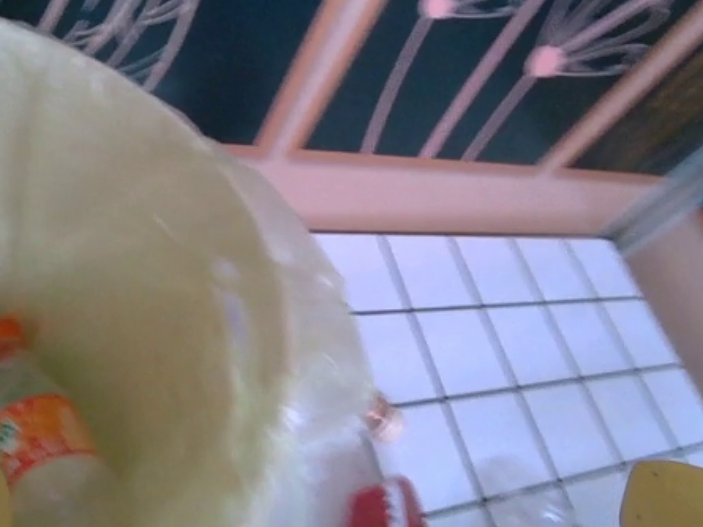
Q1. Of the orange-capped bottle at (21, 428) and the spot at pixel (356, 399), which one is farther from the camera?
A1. orange-capped bottle at (21, 428)

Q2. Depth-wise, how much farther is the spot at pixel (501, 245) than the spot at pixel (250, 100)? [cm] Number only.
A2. 31

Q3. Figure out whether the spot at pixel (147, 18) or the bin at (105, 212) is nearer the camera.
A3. bin at (105, 212)

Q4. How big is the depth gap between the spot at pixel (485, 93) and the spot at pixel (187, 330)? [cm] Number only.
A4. 30

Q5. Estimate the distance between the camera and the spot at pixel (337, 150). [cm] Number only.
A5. 58

